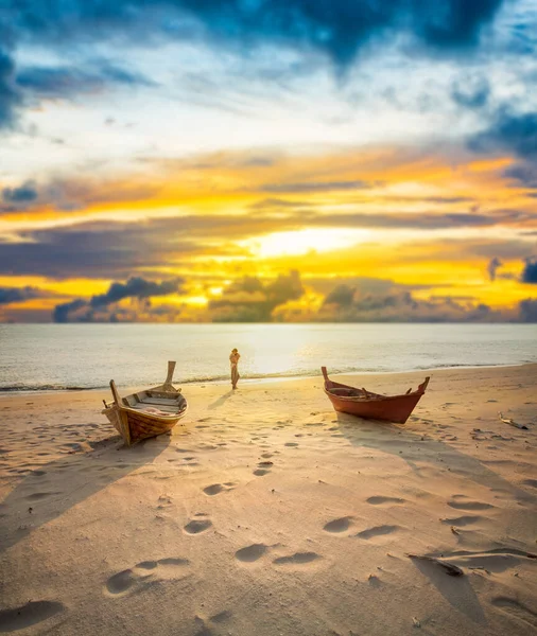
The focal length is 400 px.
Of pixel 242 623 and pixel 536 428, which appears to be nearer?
pixel 242 623

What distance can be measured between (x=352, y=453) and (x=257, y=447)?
7.27ft

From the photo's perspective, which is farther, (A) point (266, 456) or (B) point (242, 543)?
(A) point (266, 456)

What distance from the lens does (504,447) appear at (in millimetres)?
9211

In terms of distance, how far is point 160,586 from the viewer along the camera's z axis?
4492 mm

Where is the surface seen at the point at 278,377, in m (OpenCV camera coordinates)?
(0.78, 4.62, 31.03)

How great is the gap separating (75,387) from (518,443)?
26.6 m

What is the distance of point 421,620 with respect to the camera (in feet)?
12.9

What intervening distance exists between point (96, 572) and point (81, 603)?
519 millimetres

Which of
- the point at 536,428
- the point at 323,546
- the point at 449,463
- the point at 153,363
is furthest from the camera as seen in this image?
the point at 153,363

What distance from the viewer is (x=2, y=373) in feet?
119

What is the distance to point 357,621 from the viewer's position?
12.9 ft

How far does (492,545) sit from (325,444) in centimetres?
480

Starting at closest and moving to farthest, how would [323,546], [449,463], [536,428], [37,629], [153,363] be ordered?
[37,629], [323,546], [449,463], [536,428], [153,363]

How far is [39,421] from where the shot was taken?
13875mm

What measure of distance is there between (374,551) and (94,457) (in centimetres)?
666

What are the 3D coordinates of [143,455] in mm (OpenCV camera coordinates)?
(-2832, 3122, 9148)

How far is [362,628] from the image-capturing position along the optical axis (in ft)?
12.7

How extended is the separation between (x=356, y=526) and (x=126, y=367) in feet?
136

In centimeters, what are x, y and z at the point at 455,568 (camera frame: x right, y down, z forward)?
(212, 285, 457)

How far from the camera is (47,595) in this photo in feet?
14.5

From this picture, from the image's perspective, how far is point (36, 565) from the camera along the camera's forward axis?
4.97 metres

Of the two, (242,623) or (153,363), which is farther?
(153,363)
